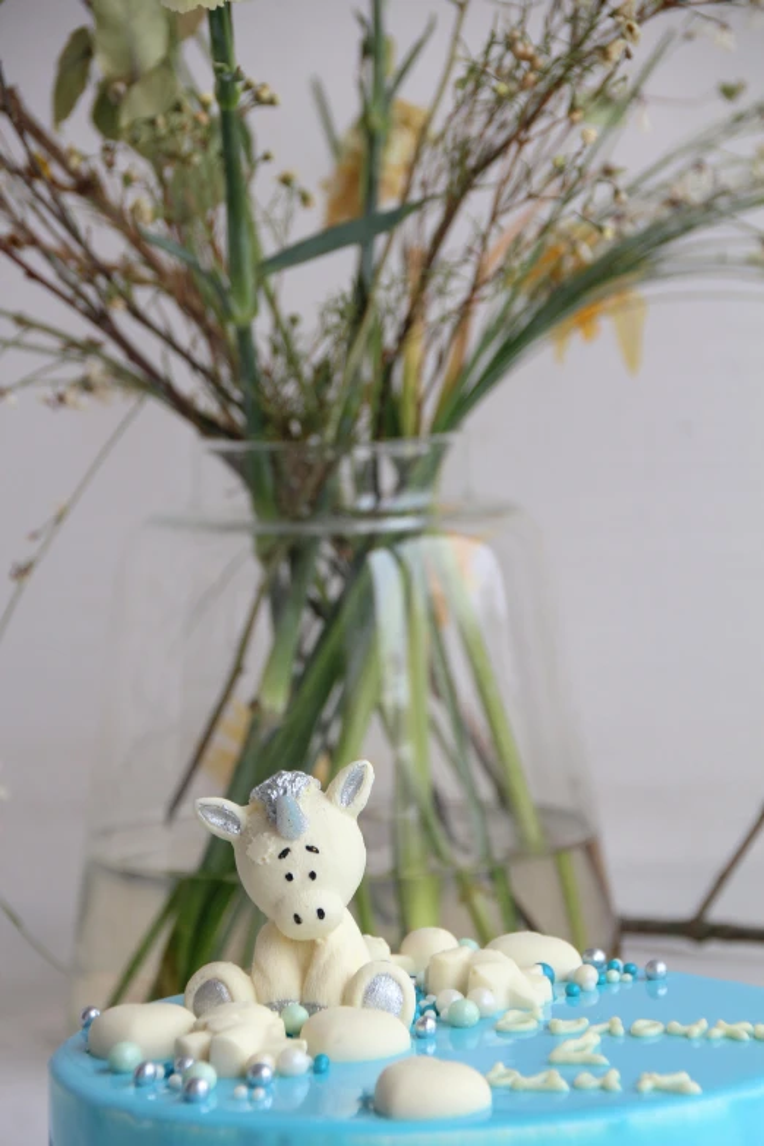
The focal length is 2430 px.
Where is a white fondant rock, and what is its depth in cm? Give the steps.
Pixel: (431, 1089)
Endpoints: (375, 1089), (489, 1089)
Span in the image = 489 - 375 = 114 px
Real span ≈ 3.1 cm
Depth = focal length * real span / span in the image = 2430 * 3.1 / 114 = 66.1 cm
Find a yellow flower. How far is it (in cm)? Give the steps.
Pixel: (597, 309)
Endpoints: (553, 242), (638, 368)
Span in the image = sqrt((638 - 553)^2 + (368 - 242)^2) = 152 px
Real span ≈ 6.3 cm
Depth = focal length * real span / span in the image = 2430 * 6.3 / 152 = 100.7 cm
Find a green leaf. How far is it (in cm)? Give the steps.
Pixel: (338, 237)
Endpoints: (258, 270), (428, 201)
Span in the image = sqrt((428 - 258)^2 + (270 - 201)^2) = 183 px
Real span ≈ 6.6 cm
Depth = focal length * real span / span in the image = 2430 * 6.6 / 183 = 87.6 cm
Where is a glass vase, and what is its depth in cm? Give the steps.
Pixel: (330, 687)
Endpoints: (101, 1003), (501, 502)
Span in the image = sqrt((501 - 101)^2 + (1003 - 502)^2) = 641 px
Real span ≈ 24.5 cm
Depth = focal length * real span / span in the image = 2430 * 24.5 / 641 = 92.9 cm
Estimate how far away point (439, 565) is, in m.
0.936
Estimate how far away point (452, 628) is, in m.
0.942
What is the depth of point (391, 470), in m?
0.926
